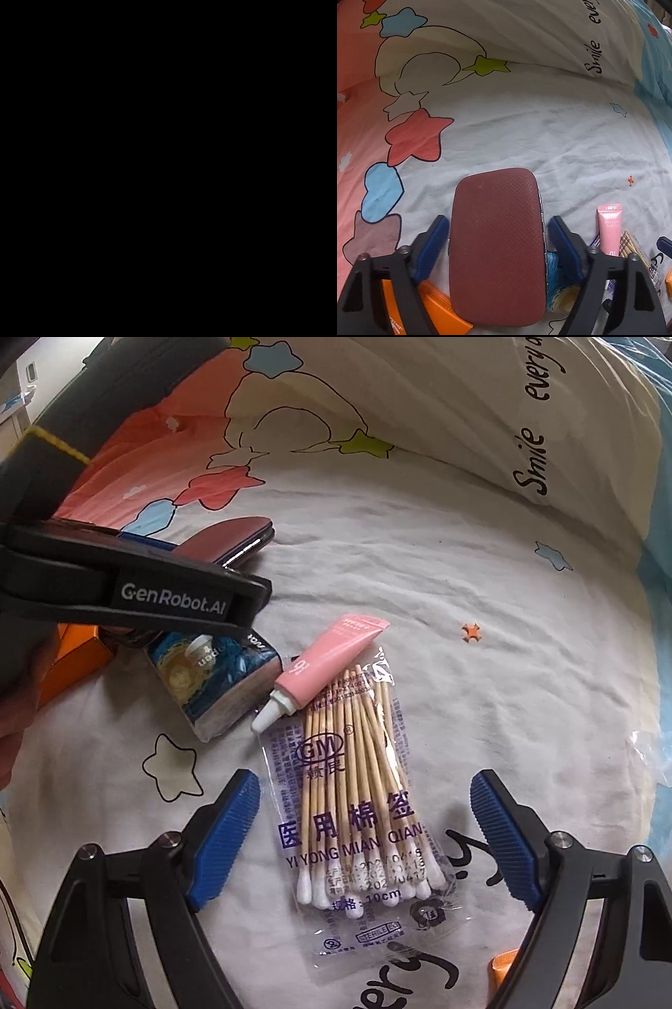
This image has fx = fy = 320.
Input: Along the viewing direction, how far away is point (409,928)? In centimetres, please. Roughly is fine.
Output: 9 centimetres
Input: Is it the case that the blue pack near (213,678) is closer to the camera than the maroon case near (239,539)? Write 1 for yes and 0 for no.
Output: 1
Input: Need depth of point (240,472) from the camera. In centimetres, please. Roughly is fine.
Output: 24 centimetres
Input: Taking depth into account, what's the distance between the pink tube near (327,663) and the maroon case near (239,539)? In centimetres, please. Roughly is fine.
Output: 8 centimetres
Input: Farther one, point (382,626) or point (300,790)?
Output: Point (382,626)
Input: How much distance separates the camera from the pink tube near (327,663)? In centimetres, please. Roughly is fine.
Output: 13 centimetres
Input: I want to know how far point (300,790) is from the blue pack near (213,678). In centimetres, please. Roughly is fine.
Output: 5 centimetres
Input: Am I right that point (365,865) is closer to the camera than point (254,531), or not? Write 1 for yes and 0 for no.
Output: 1
